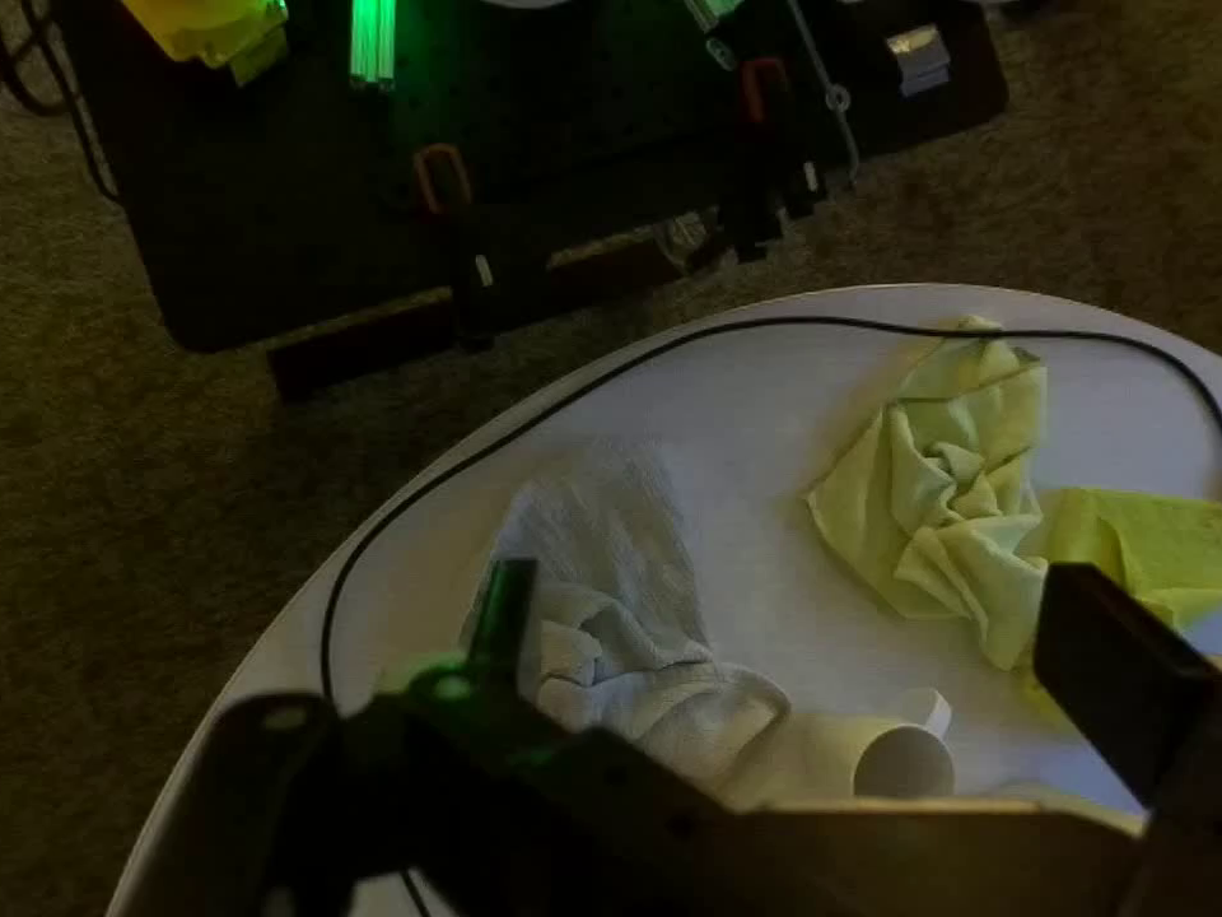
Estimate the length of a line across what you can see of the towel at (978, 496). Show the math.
Real span ≈ 19.6 cm
Edges: (888, 607), (1044, 416)
Span in pixels = √((1044 − 888)² + (607 − 416)²) = 247 px
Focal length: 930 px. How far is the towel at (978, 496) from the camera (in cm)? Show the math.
Depth = focal length × real span / span in pixels = 930 × 19.6 / 247 = 73.8 cm
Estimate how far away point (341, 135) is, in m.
0.572
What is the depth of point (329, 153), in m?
0.570
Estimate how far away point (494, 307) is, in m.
0.575
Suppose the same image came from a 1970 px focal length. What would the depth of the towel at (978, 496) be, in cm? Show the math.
Depth = focal length × real span / span in pixels = 1970 × 19.6 / 247 = 156.3 cm
